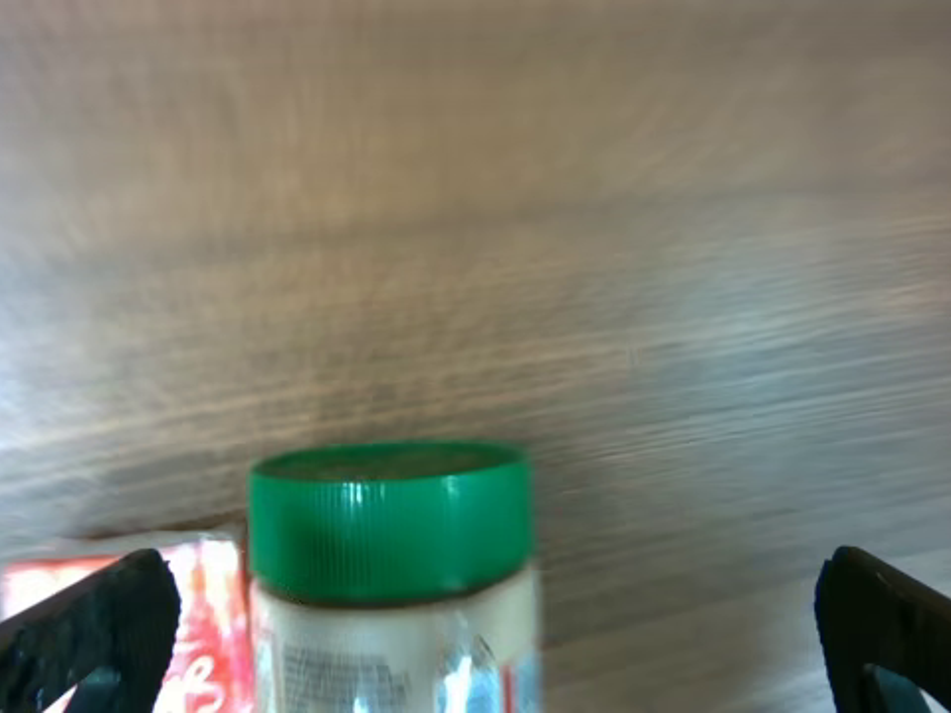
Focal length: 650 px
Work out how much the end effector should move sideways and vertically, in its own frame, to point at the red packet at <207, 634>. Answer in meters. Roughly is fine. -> left 0.07 m, down 0.05 m
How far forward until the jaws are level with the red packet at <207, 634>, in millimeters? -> 34 mm
